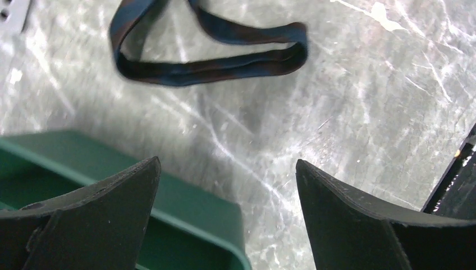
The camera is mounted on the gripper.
1. Do you know how far the fingertips are from the green divided tray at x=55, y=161? Answer in centimetres.
12.9 cm from the fingertips.
2. How much does the wrist need to advance for the fingertips to be even with the navy fabric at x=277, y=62? Answer in centimetres.
Approximately 11.6 cm.
3. lateral offset of the navy fabric from the gripper fingers? Answer in centimetres.
Roughly 4.2 cm to the right.
